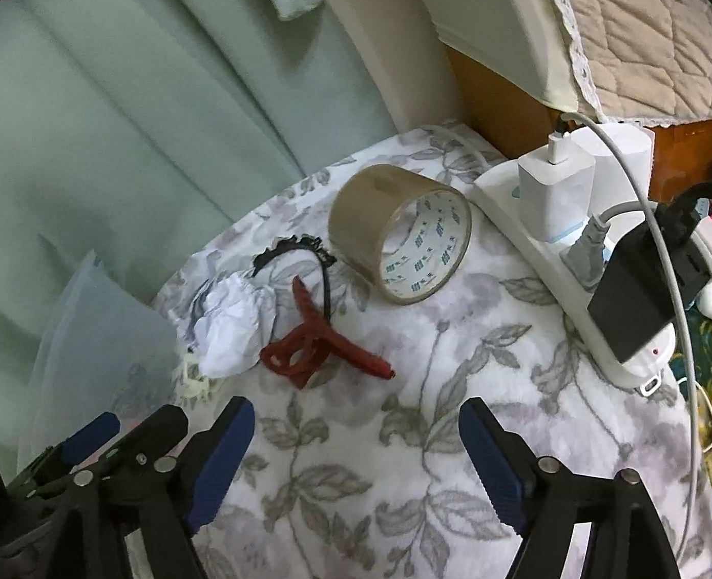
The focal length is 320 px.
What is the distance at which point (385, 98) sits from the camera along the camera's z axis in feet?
1.083

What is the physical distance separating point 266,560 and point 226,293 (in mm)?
221

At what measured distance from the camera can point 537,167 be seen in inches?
5.55

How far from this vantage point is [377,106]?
33.6 cm

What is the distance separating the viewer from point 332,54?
0.267 meters

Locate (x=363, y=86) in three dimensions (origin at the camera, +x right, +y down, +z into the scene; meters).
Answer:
(0.010, -0.236, 0.311)

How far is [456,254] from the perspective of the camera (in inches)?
8.82

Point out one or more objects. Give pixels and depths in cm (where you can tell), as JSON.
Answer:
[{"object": "quilted cover", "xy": [655, 30]}, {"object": "white power strip", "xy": [553, 255], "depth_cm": 16.6}]

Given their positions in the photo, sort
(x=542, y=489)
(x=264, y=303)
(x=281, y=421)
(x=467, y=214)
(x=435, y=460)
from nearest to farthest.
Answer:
(x=542, y=489) → (x=435, y=460) → (x=467, y=214) → (x=281, y=421) → (x=264, y=303)

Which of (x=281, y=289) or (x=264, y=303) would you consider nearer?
(x=264, y=303)

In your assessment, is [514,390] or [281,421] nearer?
[514,390]

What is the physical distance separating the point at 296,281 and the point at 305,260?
0.175 feet

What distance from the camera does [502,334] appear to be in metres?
0.185

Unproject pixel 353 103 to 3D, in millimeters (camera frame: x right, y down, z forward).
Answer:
(-2, -218, 323)

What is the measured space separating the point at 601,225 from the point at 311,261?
9.87 inches

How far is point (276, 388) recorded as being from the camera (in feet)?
0.810

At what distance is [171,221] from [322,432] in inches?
13.93

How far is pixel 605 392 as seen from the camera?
0.435ft
